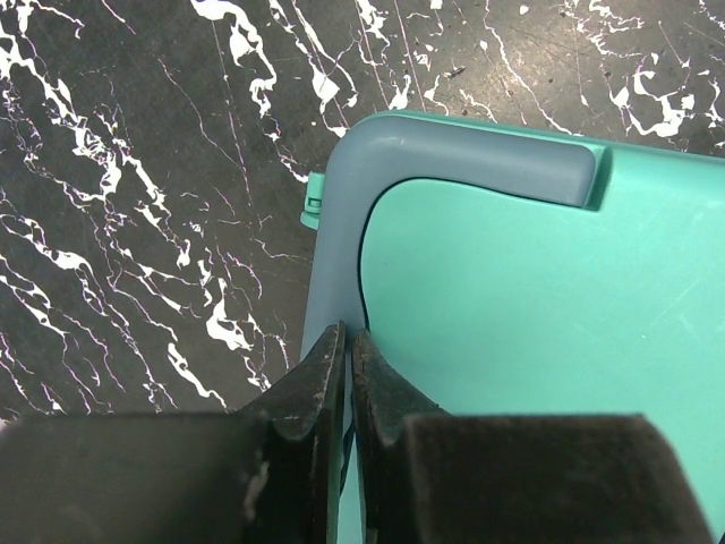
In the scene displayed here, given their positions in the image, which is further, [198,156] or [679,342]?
[198,156]

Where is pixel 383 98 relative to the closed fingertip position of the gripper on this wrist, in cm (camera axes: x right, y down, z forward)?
(2.0, -12.8, 12.4)

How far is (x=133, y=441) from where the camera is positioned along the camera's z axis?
0.107 feet

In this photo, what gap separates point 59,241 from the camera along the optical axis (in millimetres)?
348

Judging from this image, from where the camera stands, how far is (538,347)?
13.5 cm

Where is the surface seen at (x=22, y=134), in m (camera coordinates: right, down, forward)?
(-0.250, -0.106, 0.330)

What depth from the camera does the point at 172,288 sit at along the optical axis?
33.8cm

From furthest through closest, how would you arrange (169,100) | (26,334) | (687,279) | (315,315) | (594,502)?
(26,334) > (169,100) > (315,315) > (687,279) > (594,502)

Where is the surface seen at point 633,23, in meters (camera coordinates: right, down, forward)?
(0.151, -0.137, 0.238)

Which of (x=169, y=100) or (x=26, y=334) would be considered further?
(x=26, y=334)

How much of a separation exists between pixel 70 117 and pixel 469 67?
280 mm

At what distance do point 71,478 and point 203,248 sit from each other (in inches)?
12.15

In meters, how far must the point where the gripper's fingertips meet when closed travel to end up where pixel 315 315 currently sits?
0.013

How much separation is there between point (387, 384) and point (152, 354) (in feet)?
1.045

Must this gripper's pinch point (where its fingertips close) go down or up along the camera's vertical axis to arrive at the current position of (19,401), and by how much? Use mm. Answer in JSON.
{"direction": "down", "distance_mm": 96}

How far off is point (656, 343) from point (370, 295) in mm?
84

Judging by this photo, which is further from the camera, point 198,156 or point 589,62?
point 198,156

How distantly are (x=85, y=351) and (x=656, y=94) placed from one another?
446 mm

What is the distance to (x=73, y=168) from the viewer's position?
32.9cm

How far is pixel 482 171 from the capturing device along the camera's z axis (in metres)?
0.127

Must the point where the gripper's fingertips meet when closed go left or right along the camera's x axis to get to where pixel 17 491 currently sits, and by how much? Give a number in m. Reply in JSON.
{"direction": "left", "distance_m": 0.021}

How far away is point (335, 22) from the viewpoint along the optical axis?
0.877 feet

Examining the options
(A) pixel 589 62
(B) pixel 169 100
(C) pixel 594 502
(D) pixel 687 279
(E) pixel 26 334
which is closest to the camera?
(C) pixel 594 502

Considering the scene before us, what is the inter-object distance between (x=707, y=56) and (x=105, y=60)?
0.367m

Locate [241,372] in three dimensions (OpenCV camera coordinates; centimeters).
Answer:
(-8.8, 7.5, 34.6)

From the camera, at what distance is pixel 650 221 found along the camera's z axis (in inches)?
4.68

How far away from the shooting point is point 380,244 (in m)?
0.139
